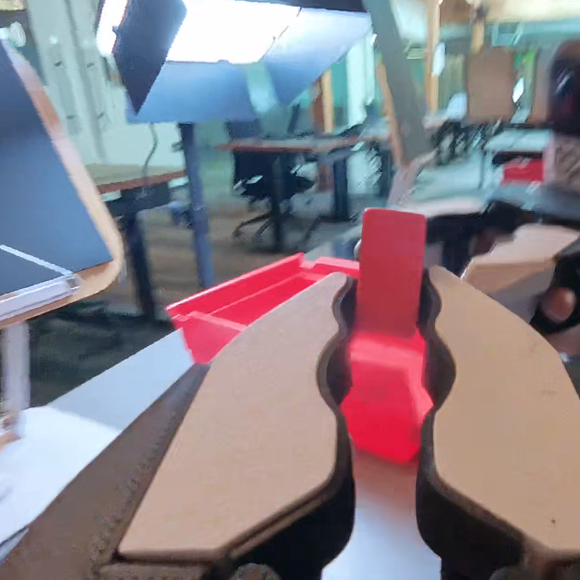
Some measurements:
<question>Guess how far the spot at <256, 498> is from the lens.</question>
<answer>Approx. 7.0 cm</answer>
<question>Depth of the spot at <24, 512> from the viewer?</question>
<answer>Approx. 43.4 cm</answer>
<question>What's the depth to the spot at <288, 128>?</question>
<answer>Approx. 495.6 cm</answer>
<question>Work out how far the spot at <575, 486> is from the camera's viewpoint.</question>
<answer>Approx. 6.3 cm</answer>
